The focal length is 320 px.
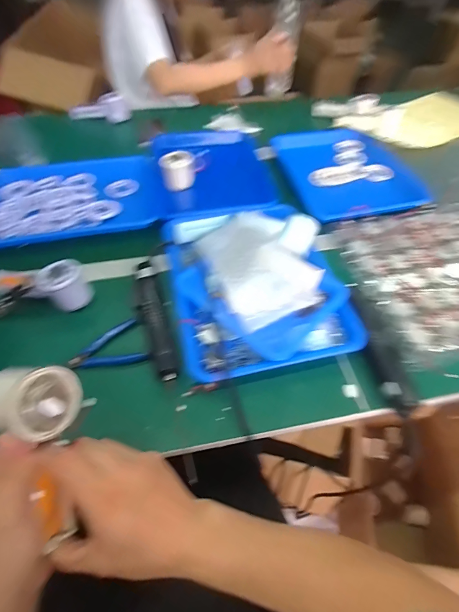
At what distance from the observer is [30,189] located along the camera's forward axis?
0.696 m

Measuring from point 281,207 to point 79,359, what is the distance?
450 mm

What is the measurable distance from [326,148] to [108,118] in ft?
1.956

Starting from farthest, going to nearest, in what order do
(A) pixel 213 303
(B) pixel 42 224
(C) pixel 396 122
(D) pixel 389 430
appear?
(D) pixel 389 430 > (C) pixel 396 122 > (B) pixel 42 224 > (A) pixel 213 303

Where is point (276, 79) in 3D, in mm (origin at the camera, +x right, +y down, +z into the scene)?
(133, -640, 913)

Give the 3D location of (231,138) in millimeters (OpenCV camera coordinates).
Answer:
(6, -428, 825)

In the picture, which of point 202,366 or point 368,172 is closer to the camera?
point 202,366

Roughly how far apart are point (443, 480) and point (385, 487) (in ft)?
0.548

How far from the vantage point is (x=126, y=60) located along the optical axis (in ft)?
3.321

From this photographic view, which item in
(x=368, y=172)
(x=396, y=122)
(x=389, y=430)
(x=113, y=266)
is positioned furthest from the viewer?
(x=389, y=430)

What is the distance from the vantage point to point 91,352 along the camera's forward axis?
1.526ft

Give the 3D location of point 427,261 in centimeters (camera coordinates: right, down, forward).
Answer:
(33.6, -7.6, 54.8)

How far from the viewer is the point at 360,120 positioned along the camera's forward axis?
2.795 ft

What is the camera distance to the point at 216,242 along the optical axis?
540 millimetres

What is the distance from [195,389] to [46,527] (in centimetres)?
20.8

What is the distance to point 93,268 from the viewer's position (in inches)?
21.41

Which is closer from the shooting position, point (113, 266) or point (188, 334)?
point (188, 334)

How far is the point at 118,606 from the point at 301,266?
53.7 cm

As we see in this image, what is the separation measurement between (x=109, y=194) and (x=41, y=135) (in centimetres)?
25.9

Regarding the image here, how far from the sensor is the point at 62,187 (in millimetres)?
697

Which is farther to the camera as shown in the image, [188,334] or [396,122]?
[396,122]

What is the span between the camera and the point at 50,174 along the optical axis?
0.736 meters

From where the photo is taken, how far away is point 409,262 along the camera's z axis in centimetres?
54.5
